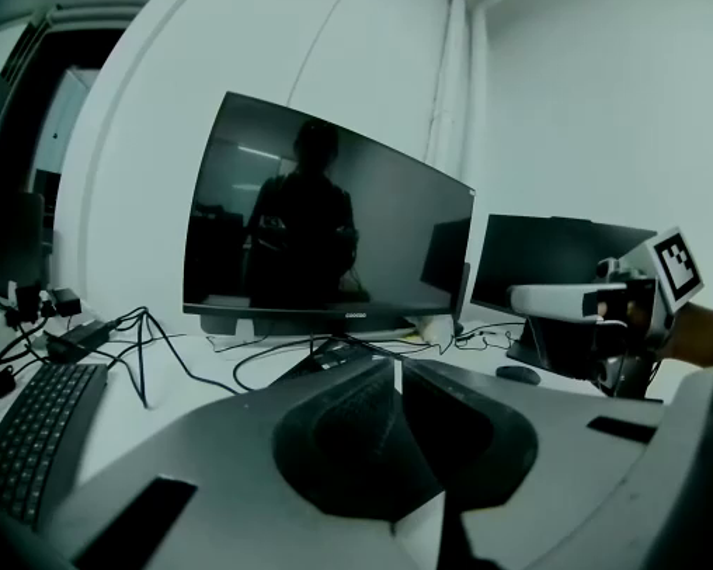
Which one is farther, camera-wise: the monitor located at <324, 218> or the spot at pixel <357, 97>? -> The spot at pixel <357, 97>
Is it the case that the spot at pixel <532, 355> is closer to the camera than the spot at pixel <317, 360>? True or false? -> False
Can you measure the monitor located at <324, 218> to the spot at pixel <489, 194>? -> Approximately 89.6 centimetres
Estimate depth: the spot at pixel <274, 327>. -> Approximately 47.8 centimetres
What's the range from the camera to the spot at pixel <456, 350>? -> Approximately 56.0 centimetres
